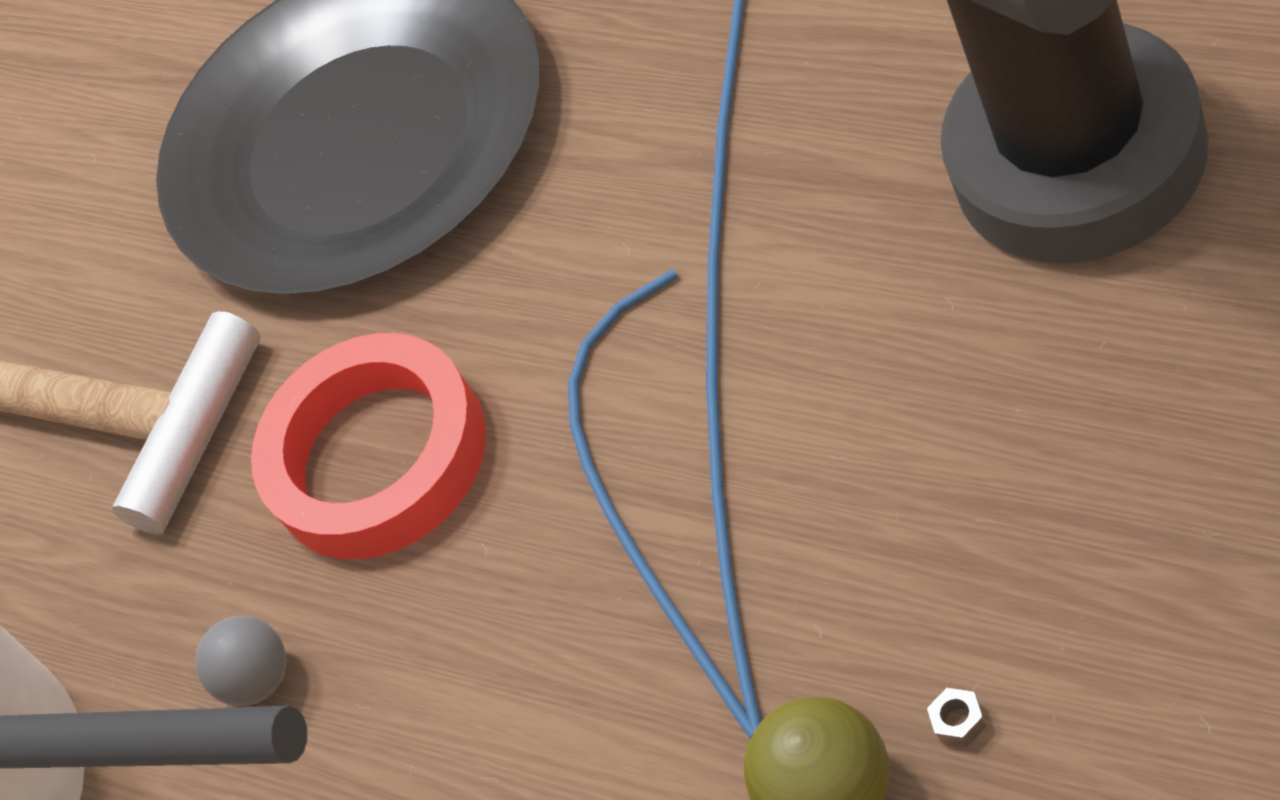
the roll of tape width (real): 10.6 cm
the plate at <343, 136> to the ball at <816, 754> dist: 48.1 cm
depth to the plate: 126.4 cm
deeper object, the roll of tape vs the ball at <816, 754>: the roll of tape
